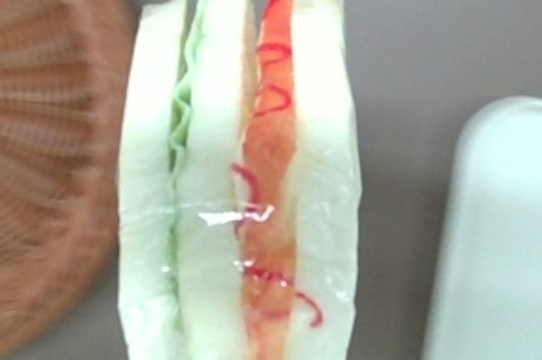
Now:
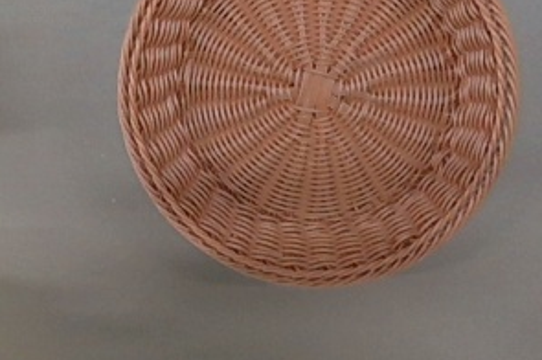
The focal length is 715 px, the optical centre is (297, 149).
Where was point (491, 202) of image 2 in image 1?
hidden
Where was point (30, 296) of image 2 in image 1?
out of view
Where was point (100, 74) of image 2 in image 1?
out of view
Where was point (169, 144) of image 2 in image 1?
out of view
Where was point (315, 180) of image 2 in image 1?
out of view
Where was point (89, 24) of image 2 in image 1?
out of view
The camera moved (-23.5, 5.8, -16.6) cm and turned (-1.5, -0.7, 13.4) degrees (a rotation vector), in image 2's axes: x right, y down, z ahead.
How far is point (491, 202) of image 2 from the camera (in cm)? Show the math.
Same point in image 1: hidden, so can't triangulate
Depth by eye ~ 59.1 cm
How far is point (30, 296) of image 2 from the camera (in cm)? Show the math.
Same point in image 1: out of view, so can't triangulate
Depth by eye ~ 61.5 cm
